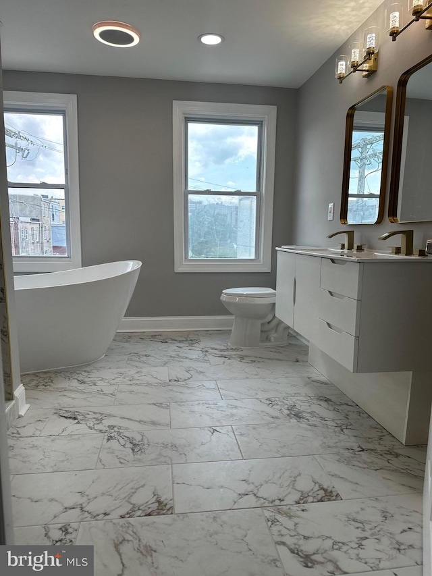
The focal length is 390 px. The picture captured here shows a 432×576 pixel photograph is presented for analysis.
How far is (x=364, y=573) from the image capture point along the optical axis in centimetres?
116

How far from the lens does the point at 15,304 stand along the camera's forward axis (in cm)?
212

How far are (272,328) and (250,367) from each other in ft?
2.26

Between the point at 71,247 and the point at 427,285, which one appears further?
the point at 71,247

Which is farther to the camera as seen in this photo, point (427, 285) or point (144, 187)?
point (144, 187)

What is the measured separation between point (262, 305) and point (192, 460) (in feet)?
5.53

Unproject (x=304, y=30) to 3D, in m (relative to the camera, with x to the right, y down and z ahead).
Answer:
(0.60, -1.76, 2.64)

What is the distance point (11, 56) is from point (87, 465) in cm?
321

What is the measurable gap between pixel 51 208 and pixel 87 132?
0.79 metres

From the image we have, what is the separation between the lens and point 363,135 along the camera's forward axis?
252 cm

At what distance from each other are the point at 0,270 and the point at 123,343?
163cm

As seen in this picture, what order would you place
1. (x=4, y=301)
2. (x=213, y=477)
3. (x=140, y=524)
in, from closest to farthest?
(x=140, y=524) → (x=213, y=477) → (x=4, y=301)

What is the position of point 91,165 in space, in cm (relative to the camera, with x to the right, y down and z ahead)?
(-116, -113, 359)

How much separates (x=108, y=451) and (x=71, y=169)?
2712 millimetres

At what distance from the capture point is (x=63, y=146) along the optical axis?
143 inches

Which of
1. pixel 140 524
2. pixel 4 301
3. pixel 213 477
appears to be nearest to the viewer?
pixel 140 524

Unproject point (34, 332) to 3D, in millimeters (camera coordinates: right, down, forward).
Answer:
(-1209, 297, 2576)

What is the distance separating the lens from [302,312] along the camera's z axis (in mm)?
2404

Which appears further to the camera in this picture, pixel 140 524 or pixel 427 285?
pixel 427 285

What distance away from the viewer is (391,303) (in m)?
1.74

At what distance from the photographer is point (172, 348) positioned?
3314 mm

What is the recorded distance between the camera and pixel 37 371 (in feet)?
8.93

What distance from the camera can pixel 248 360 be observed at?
9.90 ft
